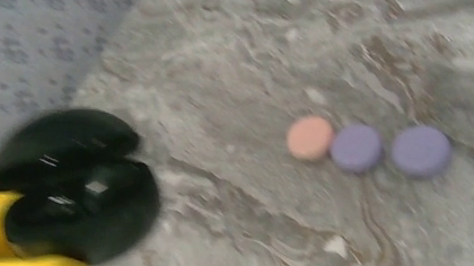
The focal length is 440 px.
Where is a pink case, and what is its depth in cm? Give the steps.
Pixel: (309, 138)
Edge pixels: (286, 134), (331, 141)
Size in the image = √((331 - 286)² + (141 - 134)²) = 46 px
Actual size ≈ 4.9 cm
Distance from the camera = focal length · actual size / size in the image = 440 · 4.9 / 46 = 46.9 cm
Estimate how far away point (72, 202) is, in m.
0.131
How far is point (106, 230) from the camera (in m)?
0.134
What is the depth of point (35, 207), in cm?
13.3
